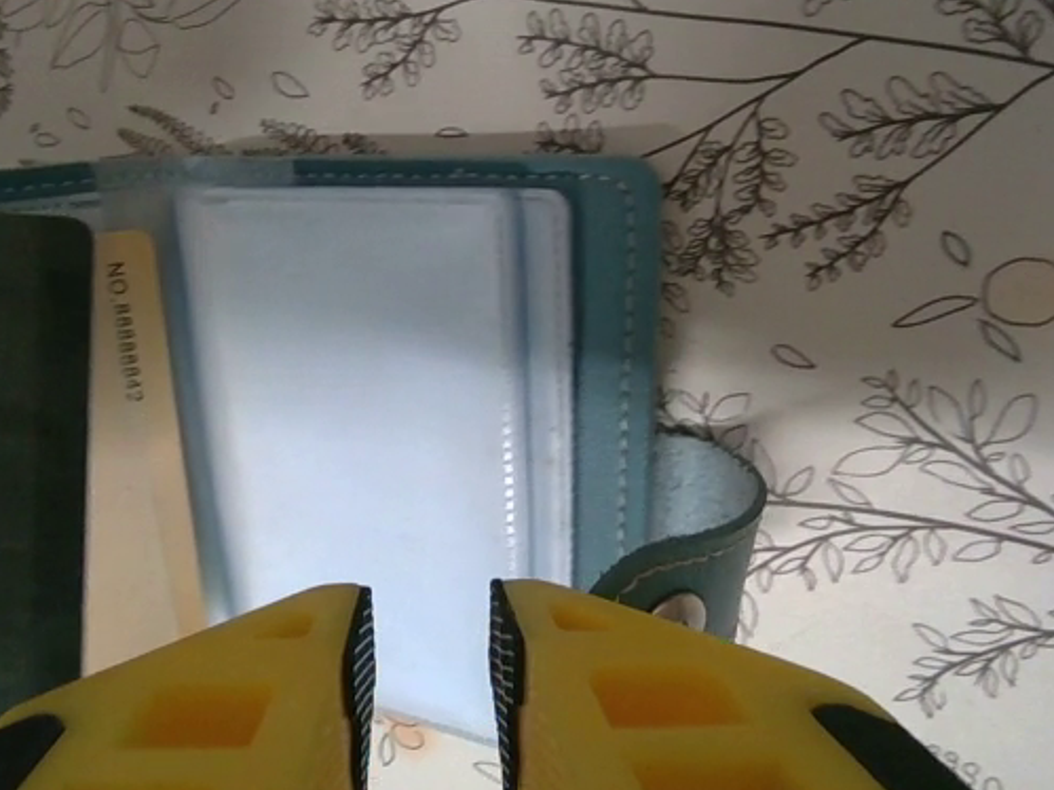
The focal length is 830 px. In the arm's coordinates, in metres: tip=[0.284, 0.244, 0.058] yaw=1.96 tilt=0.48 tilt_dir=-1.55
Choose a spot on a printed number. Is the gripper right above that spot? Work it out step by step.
Printed number: at (127, 339)
Spot straight below the gripper: (536, 477)
Error right in the image ≈ -0.072 m
Error up in the image ≈ 0.017 m
Image right, in the arm's axes = (cos(yaw), sin(yaw)) = (cos(1.96), sin(1.96)) = (-0.379, 0.925)
Image up, in the arm's axes = (-sin(yaw), cos(yaw)) = (-0.925, -0.379)
Move = error right × image right + error up × image up = -0.072 × (-0.379, 0.925) + 0.017 × (-0.925, -0.379) = (0.012, -0.073) m
New position = tip + move = (0.284, 0.244) + (0.012, -0.073) = (0.296, 0.171) m
Length of the move = √(0.012² + (-0.073)²) = 0.074 m
Lined up (within 0.02 m)? 0.074 ≥ 0.02, so no
